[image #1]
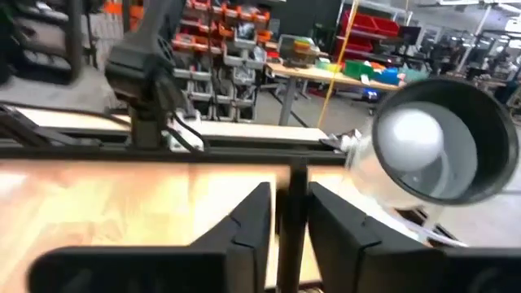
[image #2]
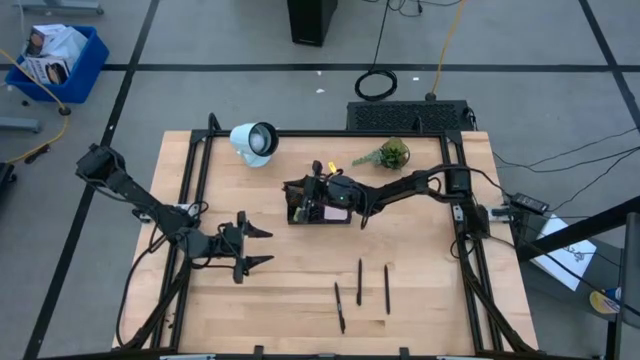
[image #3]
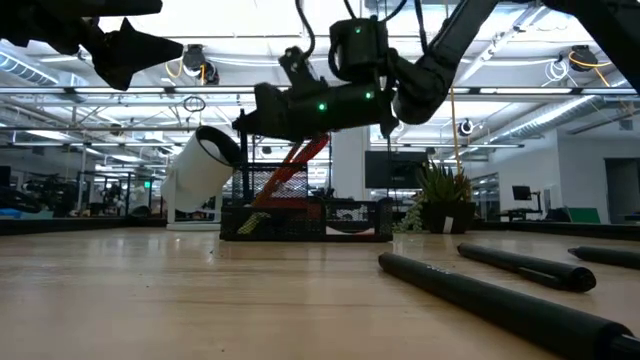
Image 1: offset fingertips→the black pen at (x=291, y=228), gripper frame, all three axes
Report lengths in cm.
0.0 cm right / 0.5 cm down / 1.7 cm back
